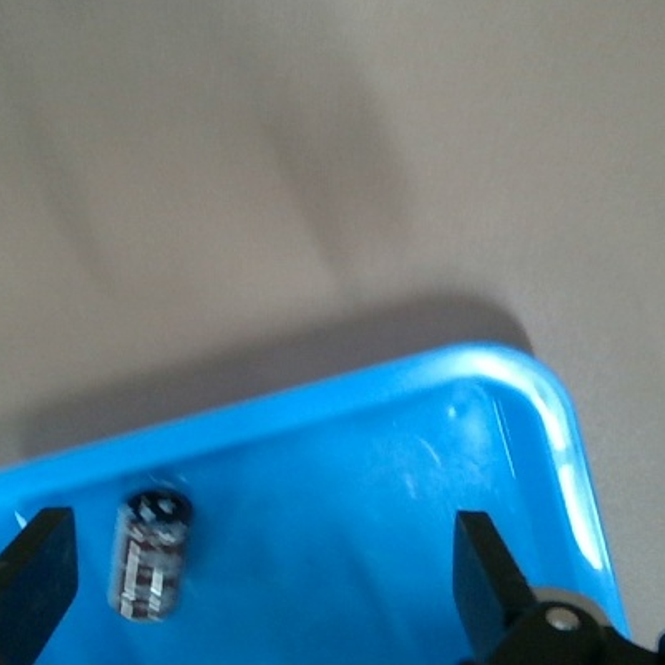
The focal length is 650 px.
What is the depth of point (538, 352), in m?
0.251
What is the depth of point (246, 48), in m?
0.232
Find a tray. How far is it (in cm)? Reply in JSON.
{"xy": [433, 478], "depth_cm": 26.6}
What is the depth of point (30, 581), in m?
0.127
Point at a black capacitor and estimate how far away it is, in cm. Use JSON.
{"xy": [150, 554], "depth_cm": 25.3}
